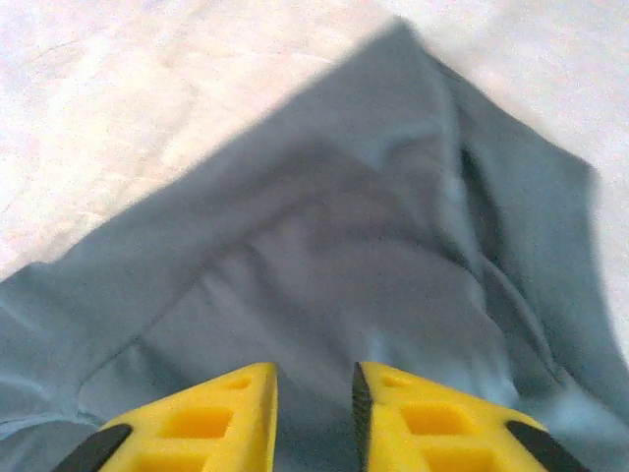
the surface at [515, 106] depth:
6.1 in.
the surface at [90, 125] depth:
8.5 in.
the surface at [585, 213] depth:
5.9 in.
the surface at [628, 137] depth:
5.7 in.
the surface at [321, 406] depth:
7.2 in.
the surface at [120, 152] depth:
8.3 in.
